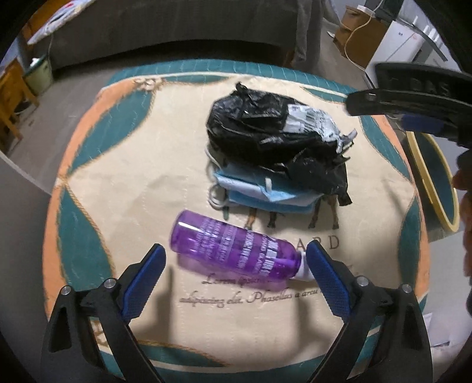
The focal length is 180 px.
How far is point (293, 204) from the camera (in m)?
0.136
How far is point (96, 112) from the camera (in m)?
0.172
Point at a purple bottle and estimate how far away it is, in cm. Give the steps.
Location: (239, 250)
Endpoints: (229, 270), (242, 228)
Size in pixels = √((242 - 229)² + (270 - 228)²) = 44 px
True size ≈ 2.9 cm
Distance = focal length · true size / size in pixels = 180 · 2.9 / 44 = 11.9 cm
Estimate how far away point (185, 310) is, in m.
0.114
